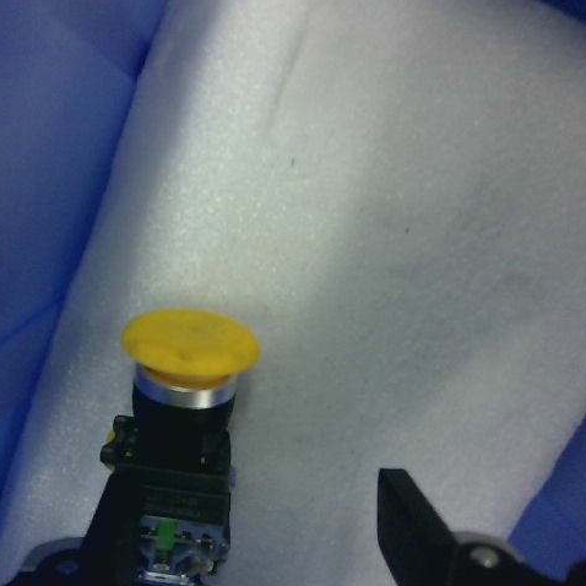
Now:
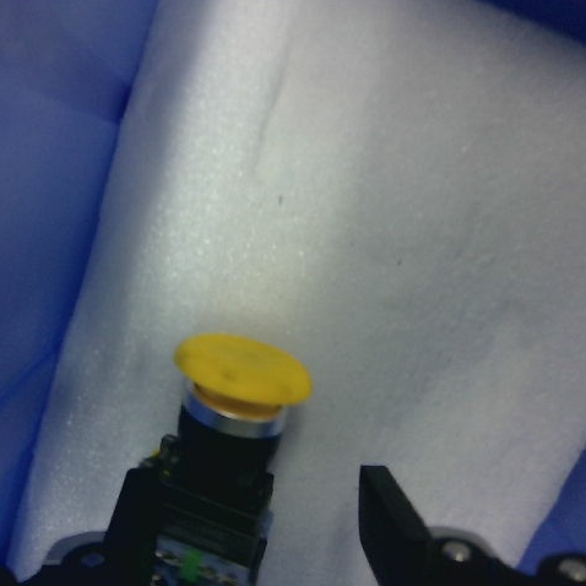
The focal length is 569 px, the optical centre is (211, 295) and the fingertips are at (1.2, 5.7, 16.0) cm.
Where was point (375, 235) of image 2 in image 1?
[385, 202]
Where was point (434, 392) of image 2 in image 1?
[435, 361]
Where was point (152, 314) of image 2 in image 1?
[159, 269]
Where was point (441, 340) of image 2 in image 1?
[445, 309]
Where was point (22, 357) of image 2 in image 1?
[29, 294]
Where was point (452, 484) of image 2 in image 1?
[448, 454]
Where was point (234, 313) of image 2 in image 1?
[241, 271]
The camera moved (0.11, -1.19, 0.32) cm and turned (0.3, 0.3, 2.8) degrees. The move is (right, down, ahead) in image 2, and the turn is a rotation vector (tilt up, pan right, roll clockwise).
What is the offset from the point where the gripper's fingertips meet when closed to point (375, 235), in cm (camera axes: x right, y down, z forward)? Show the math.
Same point in image 1: (385, 202)
Lens distortion: small
Corrected for the turn = (385, 202) rotated by (-0.3, -0.3, -2.8) degrees = (377, 197)
Shift in y = 197 - 235 = -38 px
Pixels from centre = 197 - 295 = -98 px
Depth = (focal length * move down - pixels from centre * move ahead) / shift = (569 * (-1.19) - (-98) * 0.32) / (-38) = (-677.11 - (-31.36)) / (-38) = -645.75 / (-38) = 17.0 cm
Right of the camera = (x - centre x) * depth / focal length = (375 - 211) * 17.0 / 569 = 4.9 cm
Down from the camera = (y - centre y) * depth / focal length = (235 - 295) * 17.0 / 569 = -1.8 cm
From the fingertips = (right, down, depth) - fingertips = (4.9, -1.8, 17.0) - (1.2, 5.7, 16.0) = (3.7, -7.5, 1.0) cm
Between the fingers? no
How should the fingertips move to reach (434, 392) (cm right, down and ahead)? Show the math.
Same point in image 1: (435, 361)
Lens distortion: small
Corrected for the turn = (435, 361) rotated by (-0.3, -0.3, -2.8) degrees = (435, 353)
Shift in y = 353 - 392 = -39 px
Pixels from centre = 353 - 295 = 58 px
Depth = (focal length * move down - pixels from centre * move ahead) / shift = (569 * (-1.19) - 58 * 0.32) / (-39) = (-677.11 - 18.56) / (-39) = -695.67 / (-39) = 17.8 cm
Right of the camera = (x - centre x) * depth / focal length = (434 - 211) * 17.8 / 569 = 7.0 cm
Down from the camera = (y - centre y) * depth / focal length = (392 - 295) * 17.8 / 569 = 3.0 cm
From the fingertips = (right, down, depth) - fingertips = (7.0, 3.0, 17.8) - (1.2, 5.7, 16.0) = (5.8, -2.7, 1.8) cm
Between the fingers? no
